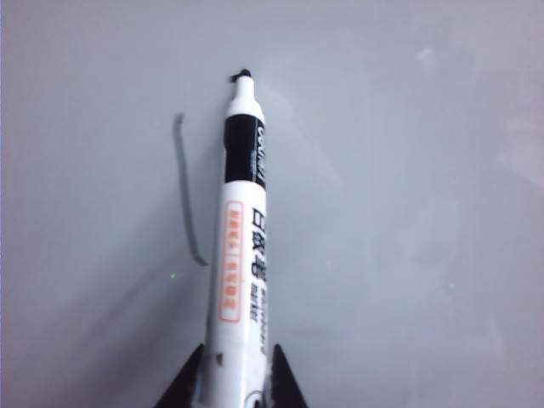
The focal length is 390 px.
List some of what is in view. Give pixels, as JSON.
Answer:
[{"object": "whiteboard", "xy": [408, 213]}, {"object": "marker pen", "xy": [241, 220]}]

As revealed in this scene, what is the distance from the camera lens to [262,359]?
0.282 ft

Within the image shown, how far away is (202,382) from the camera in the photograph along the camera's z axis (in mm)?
82
